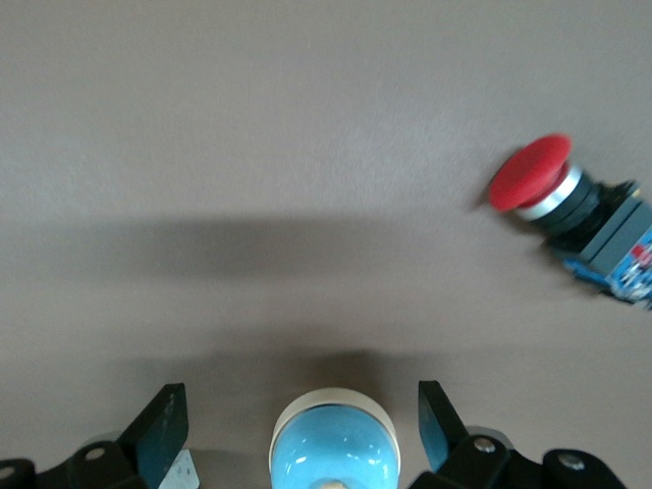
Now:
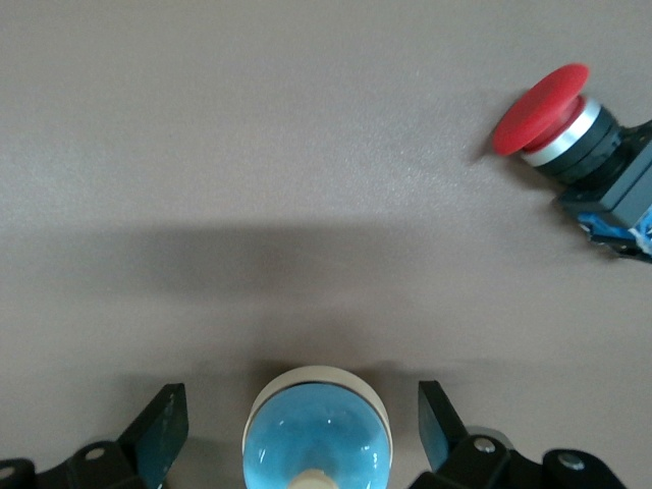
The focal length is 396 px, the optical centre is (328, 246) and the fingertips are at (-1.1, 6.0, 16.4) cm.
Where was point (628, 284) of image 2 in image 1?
[605, 318]
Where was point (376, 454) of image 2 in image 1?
[386, 466]
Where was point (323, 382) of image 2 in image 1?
[337, 404]
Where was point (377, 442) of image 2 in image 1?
[386, 454]
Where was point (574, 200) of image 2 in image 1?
[559, 247]
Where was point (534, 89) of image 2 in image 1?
[525, 151]
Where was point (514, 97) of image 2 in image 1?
[509, 153]
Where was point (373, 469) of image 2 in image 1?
[384, 479]
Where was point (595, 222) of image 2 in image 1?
[577, 267]
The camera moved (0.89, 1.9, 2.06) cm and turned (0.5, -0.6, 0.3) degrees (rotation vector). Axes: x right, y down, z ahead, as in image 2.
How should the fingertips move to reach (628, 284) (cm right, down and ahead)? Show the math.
Same point in image 1: (605, 318)
Lens distortion: small
With the camera's turn undone = (605, 318) rotated by (-0.5, 0.6, -0.3) degrees = (612, 321)
Disparity in y = 321 - 284 = 37 px
Pixels from centre = 321 - 246 = 75 px
Depth = (focal length × move down - pixels from centre × move ahead) / disparity = (396 × 1.9 - 75 × 2.06) / 37 = (752.4 - 154.5) / 37 = 597.9 / 37 = 16.2 cm
Right of the camera = (x - centre x) × depth / focal length = (628 - 328) × 16.2 / 396 = 12.3 cm
Down from the camera = (y - centre y) × depth / focal length = (284 - 246) × 16.2 / 396 = 1.6 cm
From the fingertips = (right, down, depth) - fingertips = (12.3, 1.6, 16.2) - (-1.1, 6.0, 16.4) = (13.4, -4.4, -0.2) cm
Between the fingers? no
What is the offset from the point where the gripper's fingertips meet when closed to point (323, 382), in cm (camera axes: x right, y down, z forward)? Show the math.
Same point in image 1: (337, 404)
Lens distortion: small
With the camera's turn undone = (337, 404) rotated by (-0.5, 0.6, -0.3) degrees = (342, 408)
Disparity in y = 408 - 382 = 26 px
Pixels from centre = 408 - 246 = 162 px
Depth = (focal length × move down - pixels from centre × move ahead) / disparity = (396 × 1.9 - 162 × 2.06) / 26 = (752.4 - 333.72) / 26 = 418.68 / 26 = 16.1 cm
Right of the camera = (x - centre x) × depth / focal length = (323 - 328) × 16.1 / 396 = -0.2 cm
Down from the camera = (y - centre y) × depth / focal length = (382 - 246) × 16.1 / 396 = 5.5 cm
From the fingertips = (right, down, depth) - fingertips = (-0.2, 5.5, 16.1) - (-1.1, 6.0, 16.4) = (0.9, -0.5, -0.3) cm
Between the fingers? yes
